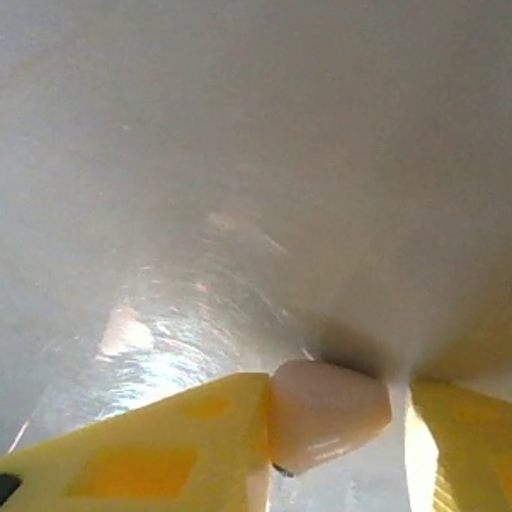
Question: From this photo, how wide is the small pale pink earbud?
Answer: 1.5 cm

Question: Give the depth of the small pale pink earbud relative to the camera.
Answer: 8.0 cm

